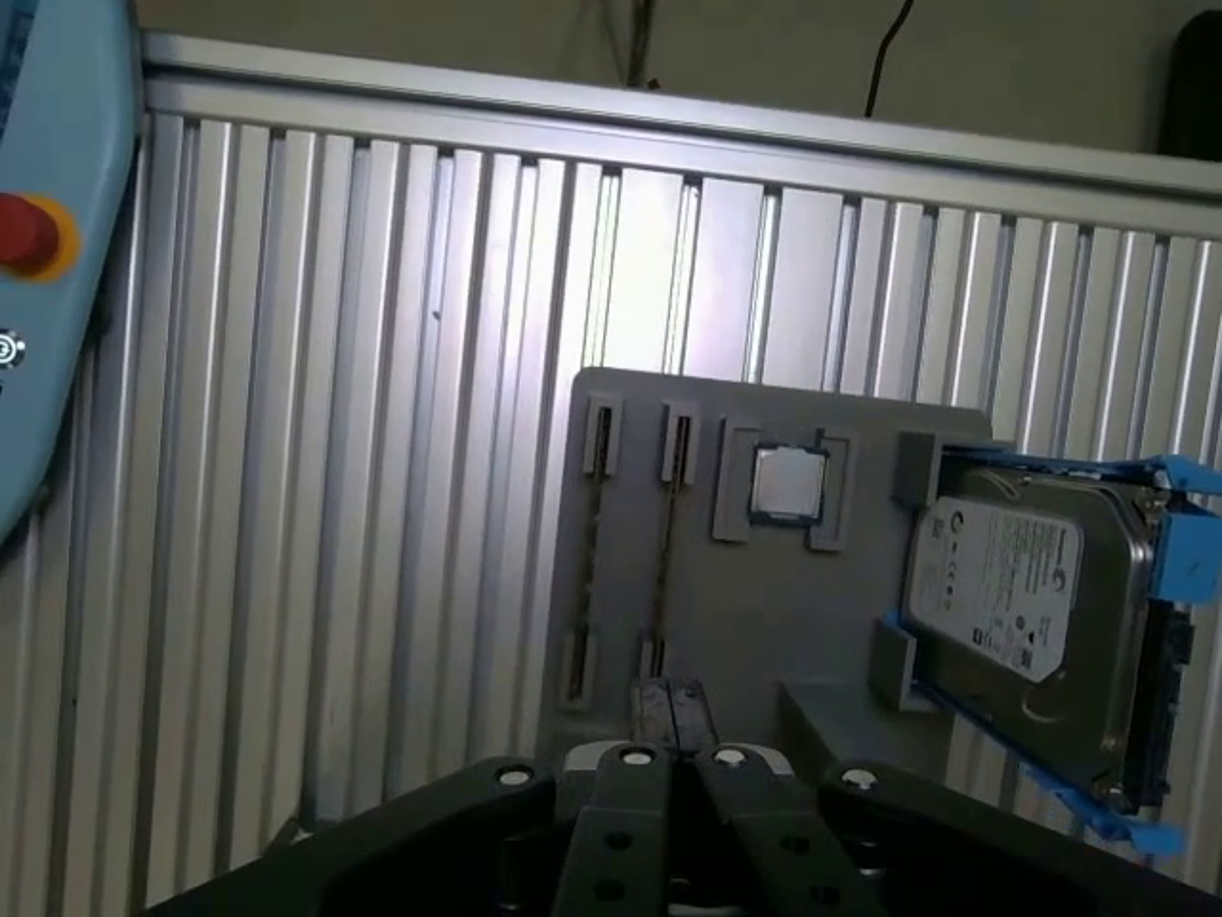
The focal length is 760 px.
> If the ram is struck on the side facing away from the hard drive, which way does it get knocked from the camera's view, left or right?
right
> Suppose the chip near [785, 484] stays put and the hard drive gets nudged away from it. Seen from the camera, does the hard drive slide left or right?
right
